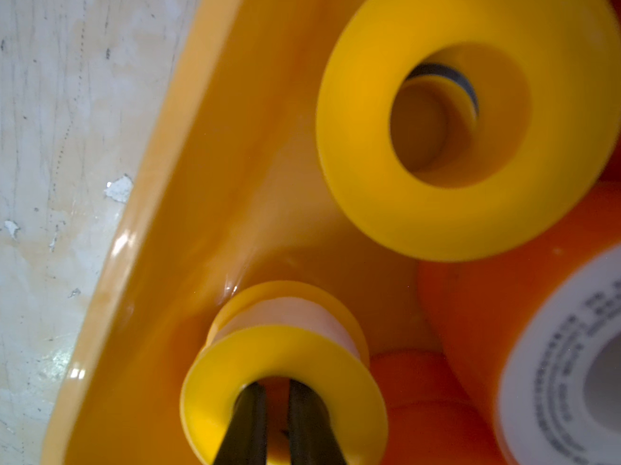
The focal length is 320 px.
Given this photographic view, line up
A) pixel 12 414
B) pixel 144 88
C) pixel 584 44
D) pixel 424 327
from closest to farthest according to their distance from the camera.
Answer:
1. pixel 584 44
2. pixel 144 88
3. pixel 424 327
4. pixel 12 414

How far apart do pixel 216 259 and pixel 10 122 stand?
9.7 cm

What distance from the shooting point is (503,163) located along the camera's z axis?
7.3cm

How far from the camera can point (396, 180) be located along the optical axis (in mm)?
75

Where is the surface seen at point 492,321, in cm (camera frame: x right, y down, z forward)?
(4.2, 1.9, 8.0)

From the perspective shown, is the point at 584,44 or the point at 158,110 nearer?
the point at 584,44

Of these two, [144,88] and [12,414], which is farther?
[12,414]

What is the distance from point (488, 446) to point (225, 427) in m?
0.068

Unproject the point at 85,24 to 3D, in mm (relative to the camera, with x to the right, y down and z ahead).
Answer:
(-81, -70, 103)

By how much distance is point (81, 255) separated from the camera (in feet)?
0.420

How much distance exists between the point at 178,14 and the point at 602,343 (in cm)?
14.5

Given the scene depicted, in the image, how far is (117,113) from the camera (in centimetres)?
11.2

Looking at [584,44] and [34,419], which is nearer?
[584,44]

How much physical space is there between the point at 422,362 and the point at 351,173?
7.7 centimetres

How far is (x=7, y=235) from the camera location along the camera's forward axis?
125 millimetres

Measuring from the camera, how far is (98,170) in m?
0.118

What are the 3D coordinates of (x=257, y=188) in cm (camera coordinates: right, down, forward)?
(-2.0, -1.5, 11.5)

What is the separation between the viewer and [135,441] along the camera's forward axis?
96 mm

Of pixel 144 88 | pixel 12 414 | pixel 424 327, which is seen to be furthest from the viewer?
pixel 12 414

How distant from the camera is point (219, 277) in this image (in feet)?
0.402

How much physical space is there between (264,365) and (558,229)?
0.243 ft

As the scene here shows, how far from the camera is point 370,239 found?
0.403ft
